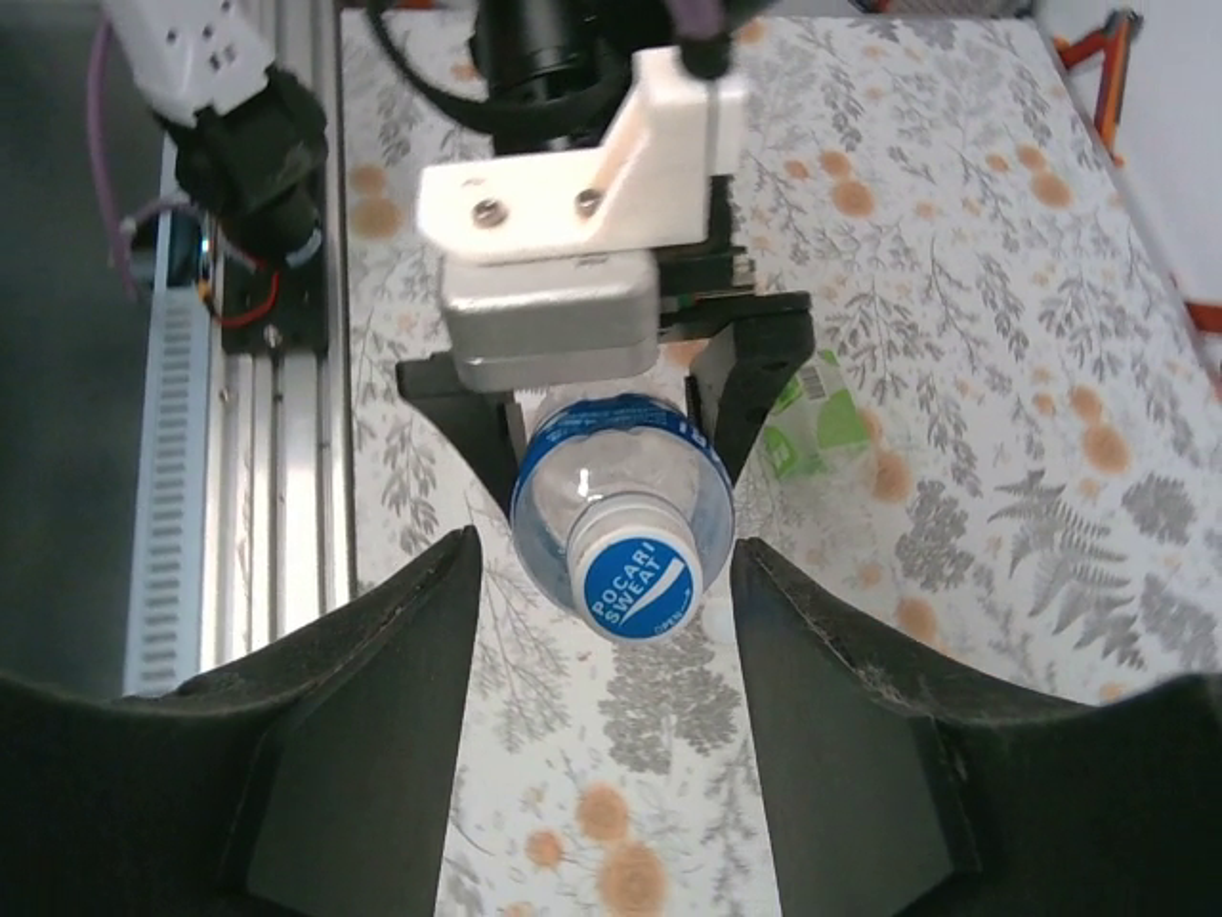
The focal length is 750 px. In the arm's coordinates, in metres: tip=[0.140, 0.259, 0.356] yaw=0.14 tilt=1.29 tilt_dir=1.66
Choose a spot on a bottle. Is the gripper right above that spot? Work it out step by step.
Bottle: at (621, 511)
Where the gripper would land: (596, 573)
Error right in the image ≈ 0.006 m
Error up in the image ≈ 0.016 m
Image right, in the arm's axes = (cos(yaw), sin(yaw)) = (cos(0.14), sin(0.14)) = (0.990, 0.140)
Image up, in the arm's axes = (-sin(yaw), cos(yaw)) = (-0.140, 0.990)
Move = error right × image right + error up × image up = 0.006 × (0.990, 0.140) + 0.016 × (-0.140, 0.990) = (0.004, 0.017) m
Goal = tip + move = (0.140, 0.259) + (0.004, 0.017) = (0.144, 0.276) m
Length of the move = √(0.004² + 0.017²) = 0.017 m
Lined up (within 0.02 m)? 0.017 < 0.02, so yes
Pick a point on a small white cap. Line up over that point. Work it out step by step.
Small white cap: at (634, 562)
Where the gripper would land: (596, 573)
Error right in the image ≈ 0.008 m
Error up in the image ≈ 0.002 m
Image right, in the arm's axes = (cos(yaw), sin(yaw)) = (cos(0.14), sin(0.14)) = (0.990, 0.140)
Image up, in the arm's axes = (-sin(yaw), cos(yaw)) = (-0.140, 0.990)
Move = error right × image right + error up × image up = 0.008 × (0.990, 0.140) + 0.002 × (-0.140, 0.990) = (0.008, 0.003) m
Goal = tip + move = (0.140, 0.259) + (0.008, 0.003) = (0.148, 0.262) m
Length of the move = √(0.008² + 0.003²) = 0.009 m
Lined up before moving (within 0.02 m)? 0.009 < 0.02, so yes
